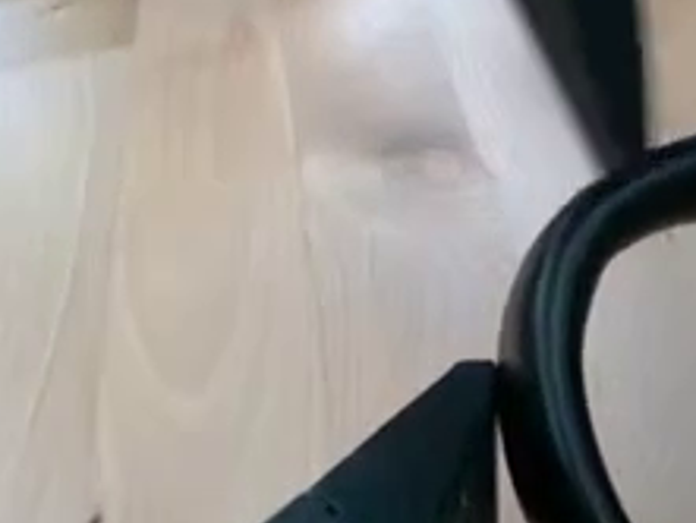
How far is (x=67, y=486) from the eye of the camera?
0.212m

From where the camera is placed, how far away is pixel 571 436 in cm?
10.0

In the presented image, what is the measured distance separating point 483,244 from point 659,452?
0.243 ft

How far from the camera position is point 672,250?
0.745ft

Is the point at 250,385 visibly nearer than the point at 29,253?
Yes

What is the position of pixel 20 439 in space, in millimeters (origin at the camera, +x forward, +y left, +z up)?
(225, 65, -36)

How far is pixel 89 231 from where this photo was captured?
278 mm

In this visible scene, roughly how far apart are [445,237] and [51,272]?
0.320 feet

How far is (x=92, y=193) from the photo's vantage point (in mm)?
291

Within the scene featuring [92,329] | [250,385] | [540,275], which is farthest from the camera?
[92,329]

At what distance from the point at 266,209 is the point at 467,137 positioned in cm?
5.7

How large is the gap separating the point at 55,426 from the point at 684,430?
0.128 meters

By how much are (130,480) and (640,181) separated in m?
0.136

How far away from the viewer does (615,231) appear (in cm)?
10.5

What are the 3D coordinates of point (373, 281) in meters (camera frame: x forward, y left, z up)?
(0.240, -0.007, -0.005)

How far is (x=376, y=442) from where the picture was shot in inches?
3.42

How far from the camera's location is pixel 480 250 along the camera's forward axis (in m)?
0.241

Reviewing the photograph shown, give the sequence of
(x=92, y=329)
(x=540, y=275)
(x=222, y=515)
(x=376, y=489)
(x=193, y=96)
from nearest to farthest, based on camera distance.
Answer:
(x=376, y=489) < (x=540, y=275) < (x=222, y=515) < (x=92, y=329) < (x=193, y=96)

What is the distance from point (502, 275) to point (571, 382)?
0.132 metres

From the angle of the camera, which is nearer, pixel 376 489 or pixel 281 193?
pixel 376 489

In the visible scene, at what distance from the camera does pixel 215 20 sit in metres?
0.360

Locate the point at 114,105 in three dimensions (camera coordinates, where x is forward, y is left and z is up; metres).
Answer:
(0.327, 0.069, 0.047)

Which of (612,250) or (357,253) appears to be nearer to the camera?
(612,250)
